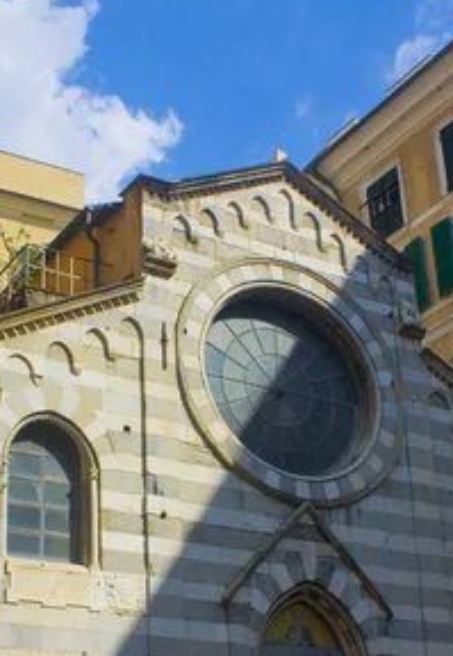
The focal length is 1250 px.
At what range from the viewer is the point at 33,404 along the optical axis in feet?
58.2

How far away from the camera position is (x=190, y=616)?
17.8 metres

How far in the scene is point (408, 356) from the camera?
22488 mm

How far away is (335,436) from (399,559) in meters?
2.35

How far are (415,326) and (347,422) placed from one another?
8.00 ft

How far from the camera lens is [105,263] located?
21367mm

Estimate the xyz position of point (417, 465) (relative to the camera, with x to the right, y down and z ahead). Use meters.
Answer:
(3.28, 2.36, 21.35)

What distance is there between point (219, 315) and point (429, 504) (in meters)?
4.79

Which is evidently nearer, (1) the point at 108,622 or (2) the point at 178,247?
(1) the point at 108,622

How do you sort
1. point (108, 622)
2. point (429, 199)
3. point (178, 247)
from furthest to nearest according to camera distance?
point (429, 199) > point (178, 247) > point (108, 622)

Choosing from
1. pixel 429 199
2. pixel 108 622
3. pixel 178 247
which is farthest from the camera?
pixel 429 199

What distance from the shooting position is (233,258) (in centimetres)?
2117

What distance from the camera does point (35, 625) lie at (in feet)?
53.8

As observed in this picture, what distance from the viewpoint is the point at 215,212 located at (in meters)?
21.3

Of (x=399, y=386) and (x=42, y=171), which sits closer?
(x=399, y=386)

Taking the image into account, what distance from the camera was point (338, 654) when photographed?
19.2 meters

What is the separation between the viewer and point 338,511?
20.0 metres

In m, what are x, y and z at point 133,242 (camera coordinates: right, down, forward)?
(-1.51, -1.37, 20.43)

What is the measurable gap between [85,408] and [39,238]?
1754cm

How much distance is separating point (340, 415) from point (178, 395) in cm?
346

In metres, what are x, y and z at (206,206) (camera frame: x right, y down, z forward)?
(-0.34, -2.03, 21.27)

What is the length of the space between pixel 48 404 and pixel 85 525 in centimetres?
180

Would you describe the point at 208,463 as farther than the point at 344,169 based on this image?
No
